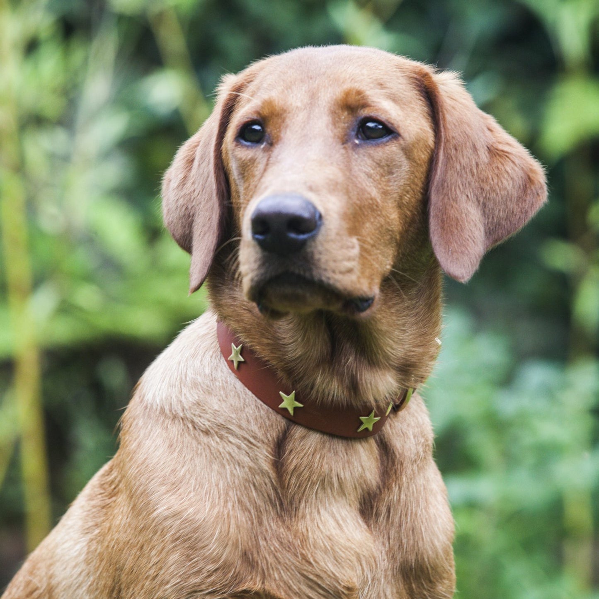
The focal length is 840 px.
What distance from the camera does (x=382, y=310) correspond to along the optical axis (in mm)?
3193

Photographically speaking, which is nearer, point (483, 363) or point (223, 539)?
point (223, 539)

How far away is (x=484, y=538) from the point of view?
15.9 feet

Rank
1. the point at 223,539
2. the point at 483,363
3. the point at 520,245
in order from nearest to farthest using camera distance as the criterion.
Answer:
the point at 223,539, the point at 483,363, the point at 520,245

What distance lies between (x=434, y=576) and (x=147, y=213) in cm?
533

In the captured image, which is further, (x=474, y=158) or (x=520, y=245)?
(x=520, y=245)

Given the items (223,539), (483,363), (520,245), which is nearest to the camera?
(223,539)

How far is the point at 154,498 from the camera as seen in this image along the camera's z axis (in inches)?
109

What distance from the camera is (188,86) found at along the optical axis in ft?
20.4

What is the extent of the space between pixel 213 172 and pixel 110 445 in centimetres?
410

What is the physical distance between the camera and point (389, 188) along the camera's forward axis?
302 centimetres

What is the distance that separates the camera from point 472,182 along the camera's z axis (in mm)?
3156

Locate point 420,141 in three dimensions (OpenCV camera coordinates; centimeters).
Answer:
(45, -58, 312)

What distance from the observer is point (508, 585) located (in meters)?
4.78

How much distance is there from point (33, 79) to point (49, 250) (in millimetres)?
1203

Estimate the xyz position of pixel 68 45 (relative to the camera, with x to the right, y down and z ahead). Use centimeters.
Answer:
(-206, -226, 751)

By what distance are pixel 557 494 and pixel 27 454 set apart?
11.0 ft

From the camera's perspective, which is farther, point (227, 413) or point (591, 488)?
point (591, 488)

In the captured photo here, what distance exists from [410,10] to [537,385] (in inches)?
160

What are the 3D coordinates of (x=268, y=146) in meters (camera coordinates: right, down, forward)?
(-0.11, -0.55, 3.04)

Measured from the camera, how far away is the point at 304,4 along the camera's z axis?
7730 mm

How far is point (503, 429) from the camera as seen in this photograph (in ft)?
17.3

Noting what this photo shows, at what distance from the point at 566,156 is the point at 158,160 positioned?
3765 millimetres
